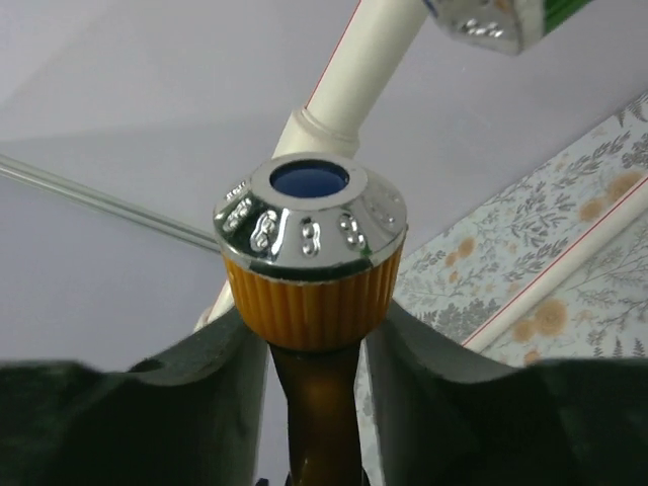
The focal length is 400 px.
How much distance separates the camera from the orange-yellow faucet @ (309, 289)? 8.0 cm
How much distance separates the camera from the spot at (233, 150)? 67.5 cm
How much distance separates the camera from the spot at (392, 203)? 9.1 cm
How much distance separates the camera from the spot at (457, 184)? 66.0 cm
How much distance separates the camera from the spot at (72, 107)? 65.4 cm
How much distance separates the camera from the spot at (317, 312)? 8.4 cm
